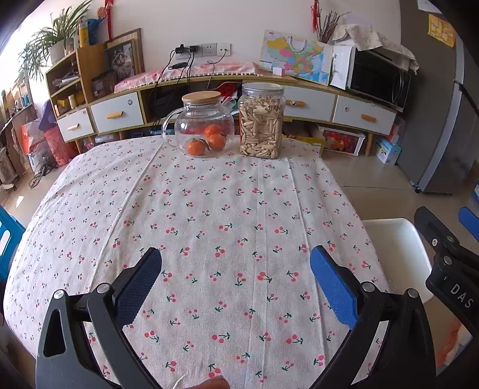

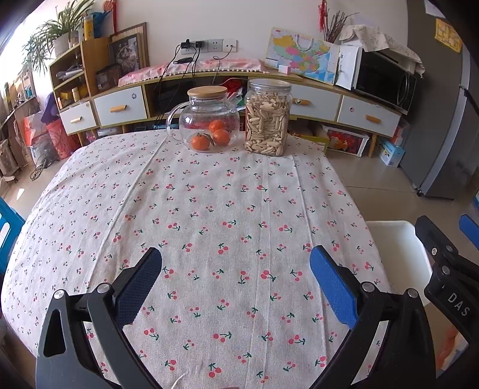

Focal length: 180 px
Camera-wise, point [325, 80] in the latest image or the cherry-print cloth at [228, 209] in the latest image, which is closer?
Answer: The cherry-print cloth at [228, 209] in the latest image, by the look of it.
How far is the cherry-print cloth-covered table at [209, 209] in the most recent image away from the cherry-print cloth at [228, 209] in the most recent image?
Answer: Somewhere around 1.1 inches.
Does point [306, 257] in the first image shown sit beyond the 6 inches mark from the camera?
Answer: yes
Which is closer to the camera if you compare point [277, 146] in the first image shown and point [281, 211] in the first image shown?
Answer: Point [281, 211] in the first image shown is nearer.
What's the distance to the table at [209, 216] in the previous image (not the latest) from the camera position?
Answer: Somewhere near 10.9 inches.
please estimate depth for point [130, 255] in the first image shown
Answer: Close to 8.8 inches.
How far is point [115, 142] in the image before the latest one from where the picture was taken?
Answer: Its depth is about 18.2 inches.
